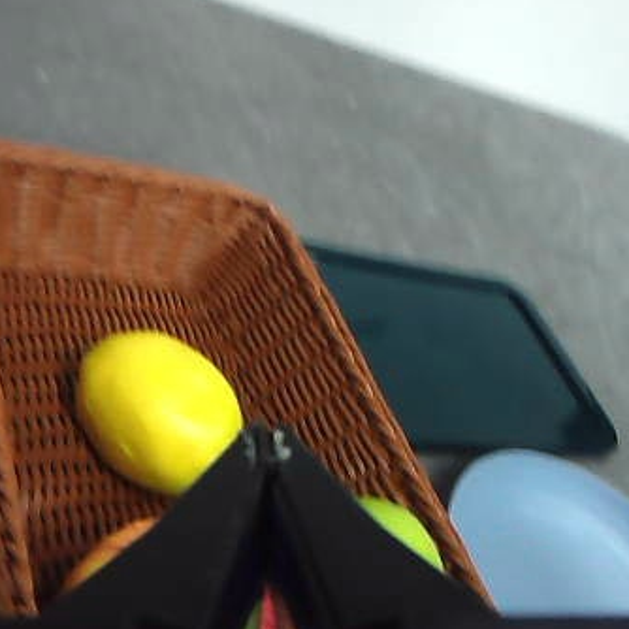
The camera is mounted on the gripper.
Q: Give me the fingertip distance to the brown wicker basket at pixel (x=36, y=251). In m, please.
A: 0.318 m
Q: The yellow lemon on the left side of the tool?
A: Yes
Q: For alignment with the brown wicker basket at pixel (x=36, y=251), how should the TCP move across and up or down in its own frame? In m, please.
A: Left by 0.113 m, then down by 0.062 m
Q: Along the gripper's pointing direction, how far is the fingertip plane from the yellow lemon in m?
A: 0.187 m
